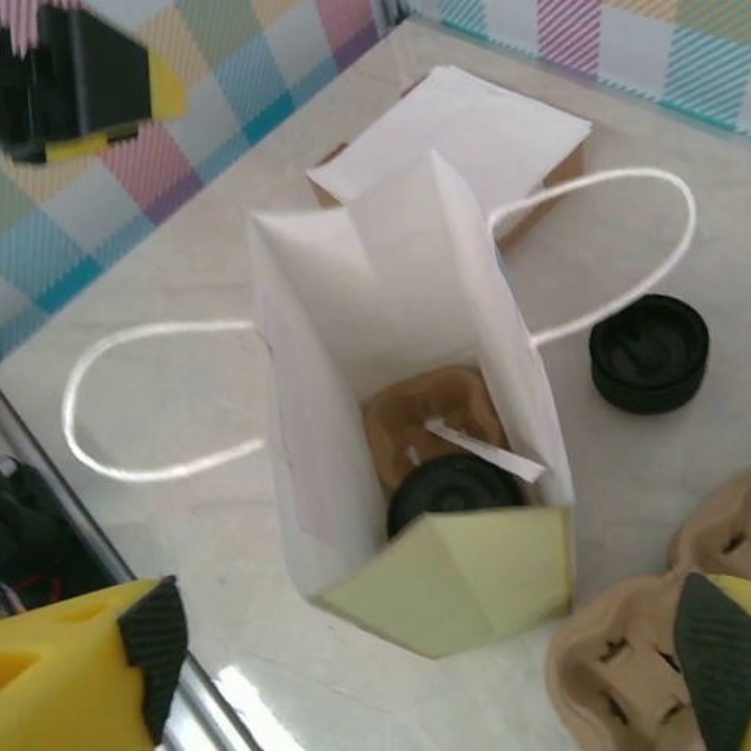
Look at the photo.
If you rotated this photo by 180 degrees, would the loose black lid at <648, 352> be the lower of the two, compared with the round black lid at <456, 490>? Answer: yes
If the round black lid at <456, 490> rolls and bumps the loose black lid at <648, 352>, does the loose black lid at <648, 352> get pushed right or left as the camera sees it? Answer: right
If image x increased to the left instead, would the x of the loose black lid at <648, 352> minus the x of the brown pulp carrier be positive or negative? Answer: negative
